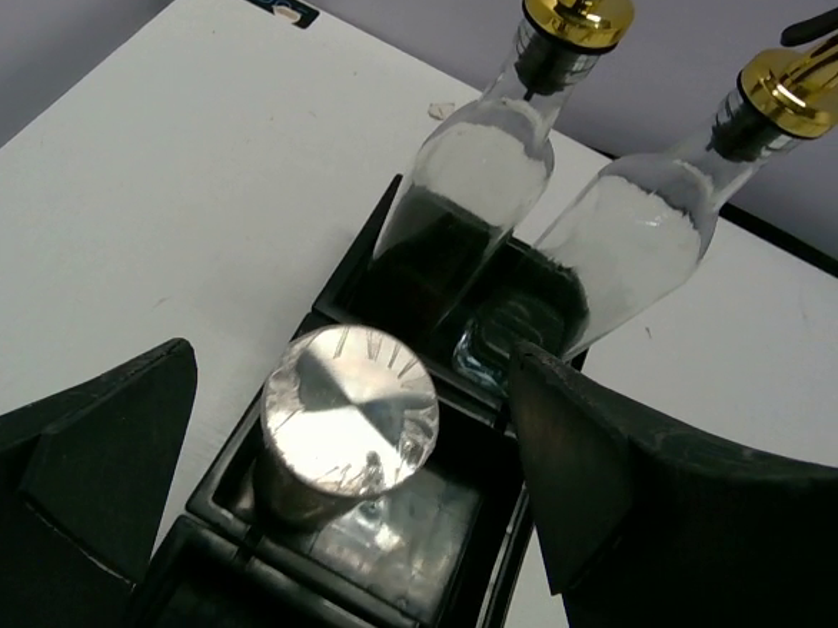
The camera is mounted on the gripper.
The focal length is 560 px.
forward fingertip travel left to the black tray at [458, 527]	2.7 centimeters.
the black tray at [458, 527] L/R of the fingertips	Right.
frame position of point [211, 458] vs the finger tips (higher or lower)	Lower.
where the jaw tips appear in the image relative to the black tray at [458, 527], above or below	Above.
